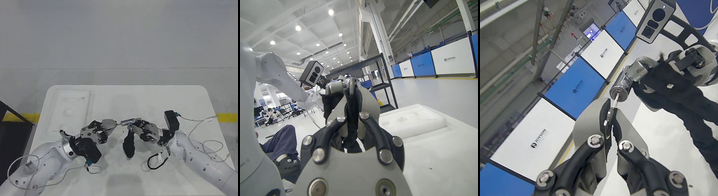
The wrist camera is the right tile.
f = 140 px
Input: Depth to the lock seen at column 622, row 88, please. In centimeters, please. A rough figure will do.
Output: roughly 14cm
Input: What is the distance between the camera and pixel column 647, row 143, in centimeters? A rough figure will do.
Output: roughly 47cm
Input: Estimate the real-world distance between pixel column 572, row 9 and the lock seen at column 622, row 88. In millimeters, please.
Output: roughly 6904mm
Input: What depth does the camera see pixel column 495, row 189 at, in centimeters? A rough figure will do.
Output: roughly 214cm
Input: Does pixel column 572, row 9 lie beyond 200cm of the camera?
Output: yes
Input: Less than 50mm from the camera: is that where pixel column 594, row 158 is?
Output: no
